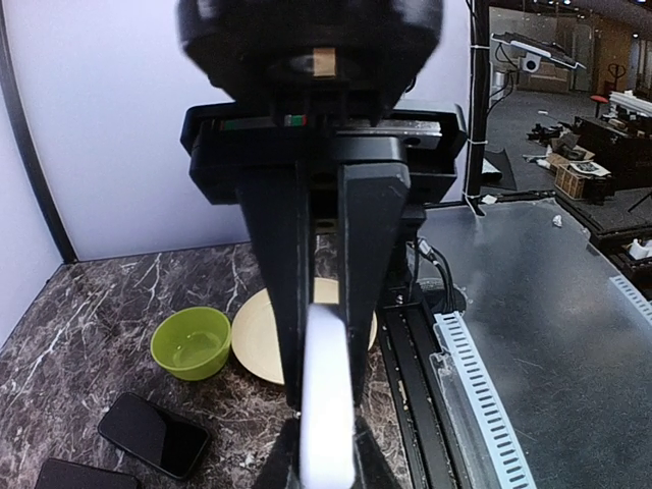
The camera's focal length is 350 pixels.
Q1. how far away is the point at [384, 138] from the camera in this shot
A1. 11.1 cm

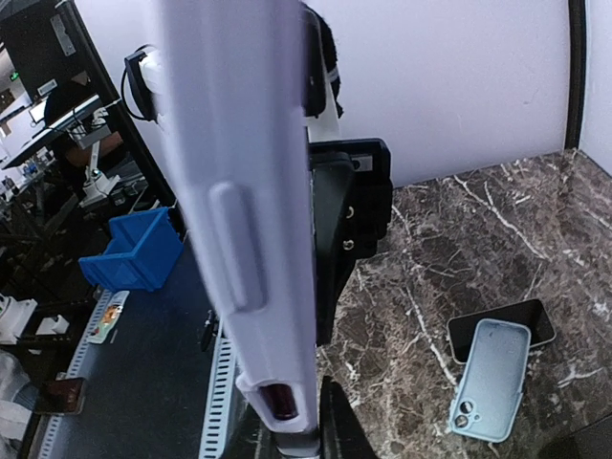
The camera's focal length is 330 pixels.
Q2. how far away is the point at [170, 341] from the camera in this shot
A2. 52.6 cm

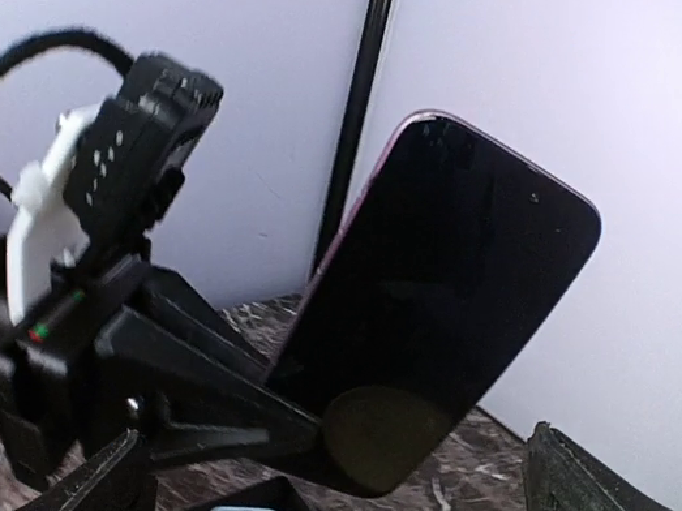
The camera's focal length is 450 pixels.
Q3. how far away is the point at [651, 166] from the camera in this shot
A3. 46.6 cm

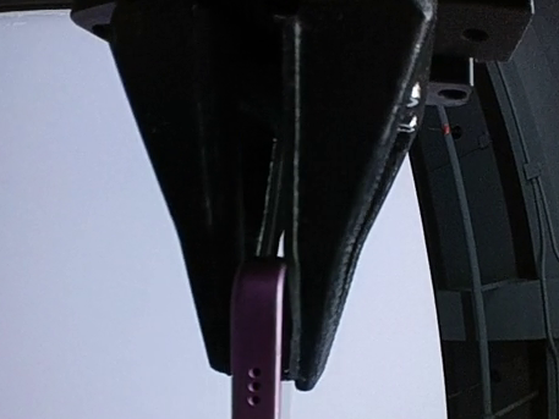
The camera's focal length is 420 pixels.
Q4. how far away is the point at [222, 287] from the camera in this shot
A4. 7.8 cm

